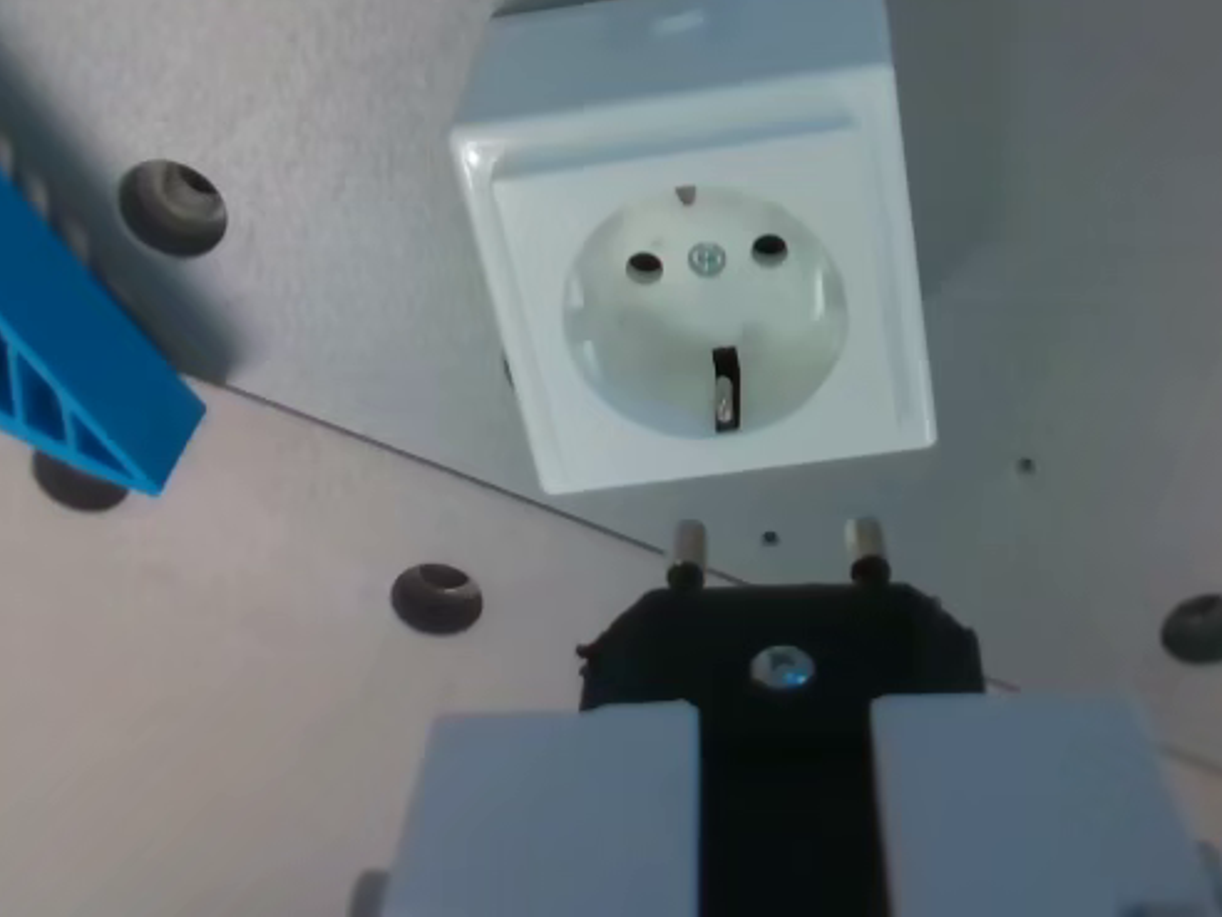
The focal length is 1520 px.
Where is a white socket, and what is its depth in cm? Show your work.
Location: (679, 160)
Edges: (482, 260), (908, 203)
Apparent size = √((908 - 482)² + (260 - 203)²) = 430 px
Real size ≈ 5.9 cm
Distance from the camera = focal length · real size / apparent size = 1520 · 5.9 / 430 = 20.9 cm
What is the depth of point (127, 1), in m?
0.244
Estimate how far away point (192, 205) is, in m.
0.262
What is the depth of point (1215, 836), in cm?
32.8
